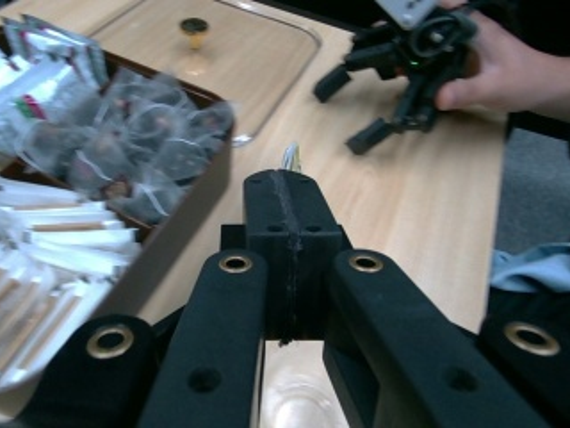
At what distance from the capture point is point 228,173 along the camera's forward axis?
314 millimetres

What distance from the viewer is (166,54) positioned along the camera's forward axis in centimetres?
43.3

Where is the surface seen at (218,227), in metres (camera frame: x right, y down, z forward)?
(-0.054, 0.011, 0.309)

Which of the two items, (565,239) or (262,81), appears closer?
(262,81)

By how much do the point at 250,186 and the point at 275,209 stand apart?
0.028 metres

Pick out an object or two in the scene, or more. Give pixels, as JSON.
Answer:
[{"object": "small packet", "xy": [291, 159]}]

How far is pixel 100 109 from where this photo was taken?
286 millimetres

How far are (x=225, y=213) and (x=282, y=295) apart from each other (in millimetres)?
233

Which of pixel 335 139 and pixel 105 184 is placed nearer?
pixel 105 184

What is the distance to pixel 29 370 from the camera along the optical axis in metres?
0.180

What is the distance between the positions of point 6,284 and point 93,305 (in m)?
0.053

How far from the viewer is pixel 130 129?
27.4cm

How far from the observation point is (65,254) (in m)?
0.221

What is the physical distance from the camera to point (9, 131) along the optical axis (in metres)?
0.272

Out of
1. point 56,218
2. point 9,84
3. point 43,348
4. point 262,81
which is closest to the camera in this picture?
point 43,348

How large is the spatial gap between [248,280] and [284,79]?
0.398m

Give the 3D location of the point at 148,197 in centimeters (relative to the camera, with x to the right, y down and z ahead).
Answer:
(-8.9, -1.1, 24.4)

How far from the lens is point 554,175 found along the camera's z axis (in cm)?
135.3
